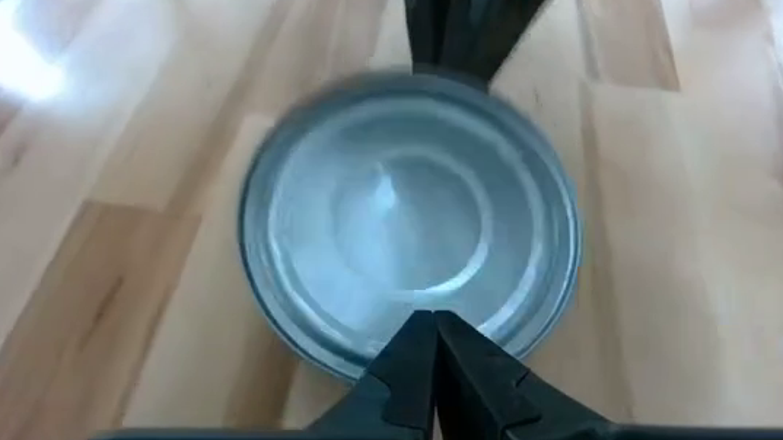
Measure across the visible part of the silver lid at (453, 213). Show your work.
True size ≈ 8.2 cm
Endpoints: (242, 242), (574, 198)
Size in pixels = √((574 − 242)² + (242 − 198)²) = 335 px
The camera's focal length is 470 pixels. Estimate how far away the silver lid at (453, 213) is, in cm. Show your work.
Depth = focal length × true size / size in pixels = 470 × 8.2 / 335 = 11.5 cm
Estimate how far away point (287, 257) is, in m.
0.11
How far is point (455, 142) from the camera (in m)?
0.12
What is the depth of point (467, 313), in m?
0.11
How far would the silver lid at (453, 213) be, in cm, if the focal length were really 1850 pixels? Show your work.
Depth = focal length × true size / size in pixels = 1850 × 8.2 / 335 = 45.3 cm
